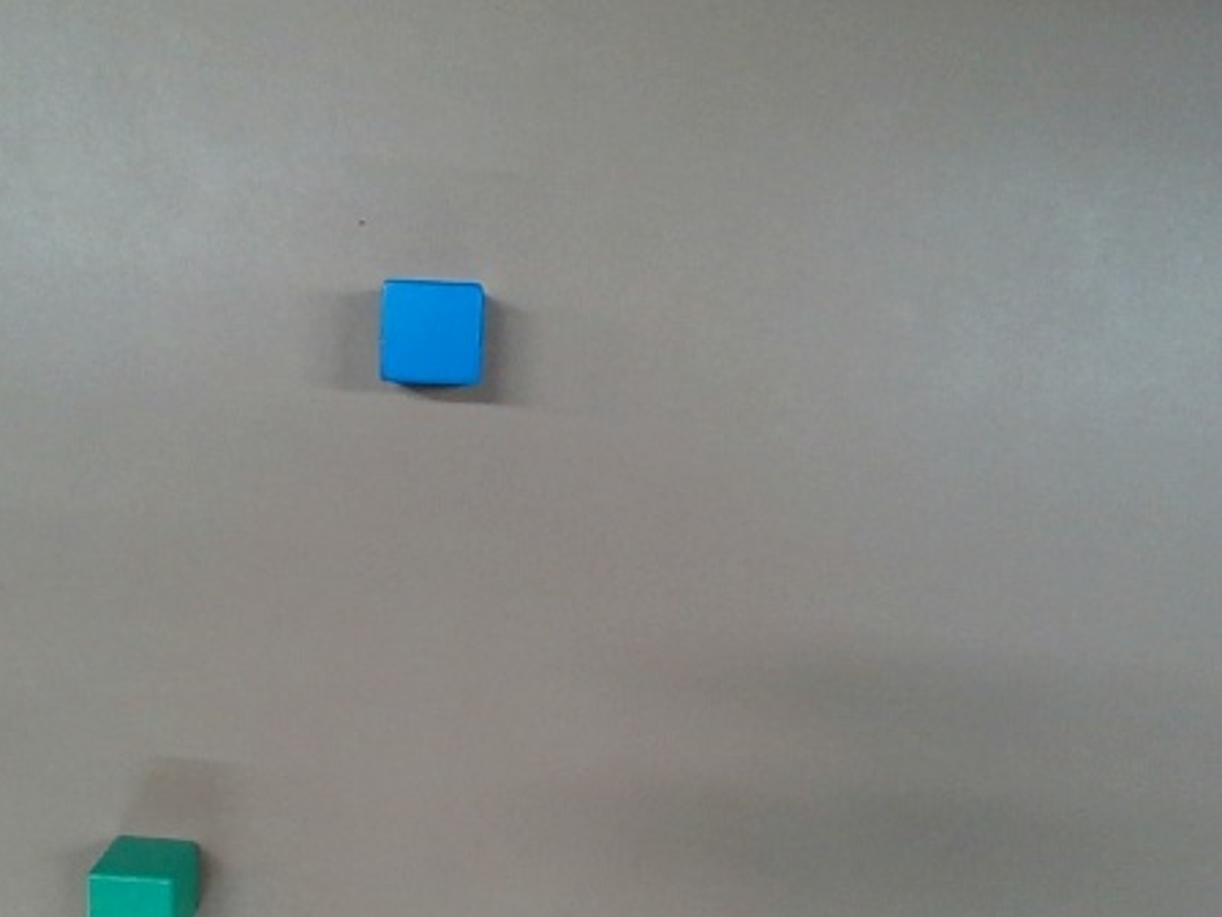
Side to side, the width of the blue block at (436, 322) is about 50 mm.
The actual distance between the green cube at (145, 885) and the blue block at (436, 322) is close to 348 mm.
